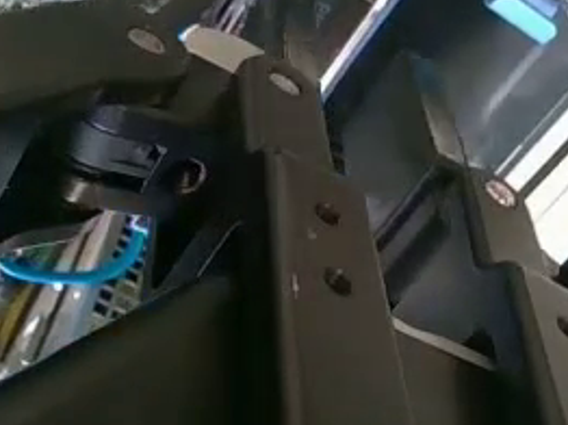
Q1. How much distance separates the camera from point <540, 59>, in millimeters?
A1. 216 mm

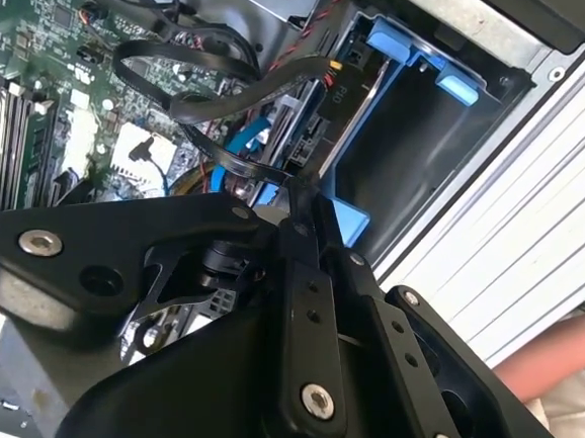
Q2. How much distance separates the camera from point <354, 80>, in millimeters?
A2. 160 mm

